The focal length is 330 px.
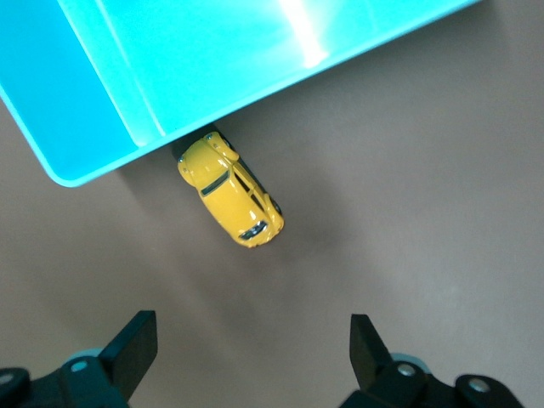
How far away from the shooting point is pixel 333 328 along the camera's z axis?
33.2 centimetres

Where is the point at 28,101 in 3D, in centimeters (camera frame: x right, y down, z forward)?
(-14.6, -6.3, 19.4)

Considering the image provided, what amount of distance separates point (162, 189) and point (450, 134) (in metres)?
0.256

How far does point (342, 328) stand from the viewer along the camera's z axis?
33.1cm

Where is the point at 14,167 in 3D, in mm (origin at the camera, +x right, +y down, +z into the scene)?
(-239, -37, 300)

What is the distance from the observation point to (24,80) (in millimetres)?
198

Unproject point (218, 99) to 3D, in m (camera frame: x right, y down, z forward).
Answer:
(-0.046, -0.089, 0.273)

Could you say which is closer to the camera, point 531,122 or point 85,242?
point 531,122

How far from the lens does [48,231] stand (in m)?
0.317

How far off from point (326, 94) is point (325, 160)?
0.178ft

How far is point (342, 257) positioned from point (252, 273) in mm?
88

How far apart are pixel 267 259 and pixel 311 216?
60mm

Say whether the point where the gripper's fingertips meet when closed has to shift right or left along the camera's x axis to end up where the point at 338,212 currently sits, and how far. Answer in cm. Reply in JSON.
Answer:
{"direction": "right", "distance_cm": 6.8}

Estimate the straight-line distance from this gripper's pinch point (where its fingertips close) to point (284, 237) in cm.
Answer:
14.9

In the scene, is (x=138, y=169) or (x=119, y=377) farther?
(x=138, y=169)

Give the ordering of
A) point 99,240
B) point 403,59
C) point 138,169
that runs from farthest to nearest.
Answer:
1. point 99,240
2. point 138,169
3. point 403,59

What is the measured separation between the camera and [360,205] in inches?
11.65

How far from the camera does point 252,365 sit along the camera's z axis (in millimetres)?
349

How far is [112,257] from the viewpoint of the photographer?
1.054 ft

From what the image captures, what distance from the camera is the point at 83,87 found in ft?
0.810

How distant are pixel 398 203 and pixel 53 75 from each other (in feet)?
0.932

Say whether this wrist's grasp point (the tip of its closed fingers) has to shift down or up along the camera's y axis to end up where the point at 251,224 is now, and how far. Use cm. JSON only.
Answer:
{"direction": "up", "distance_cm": 4.8}

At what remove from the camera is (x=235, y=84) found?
0.269m

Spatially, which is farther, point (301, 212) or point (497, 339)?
point (497, 339)

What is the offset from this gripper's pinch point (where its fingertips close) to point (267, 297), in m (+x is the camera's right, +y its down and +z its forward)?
(0.003, 0.027, 0.162)

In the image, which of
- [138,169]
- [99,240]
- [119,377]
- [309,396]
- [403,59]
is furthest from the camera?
[309,396]

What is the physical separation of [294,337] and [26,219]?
28.7cm
